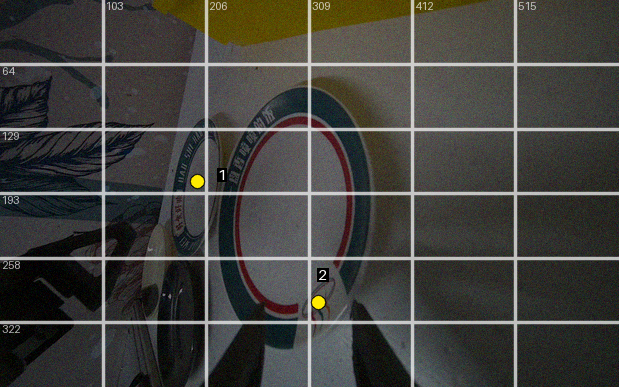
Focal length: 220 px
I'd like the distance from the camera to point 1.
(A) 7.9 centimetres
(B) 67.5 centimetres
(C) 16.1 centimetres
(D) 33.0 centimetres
(D) 33.0 centimetres
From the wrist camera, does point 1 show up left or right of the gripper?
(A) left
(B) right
(A) left
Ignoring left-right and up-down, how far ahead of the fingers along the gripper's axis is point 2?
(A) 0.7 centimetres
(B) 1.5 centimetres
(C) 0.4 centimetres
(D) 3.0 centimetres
(D) 3.0 centimetres
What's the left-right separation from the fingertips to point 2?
right: 0.8 centimetres
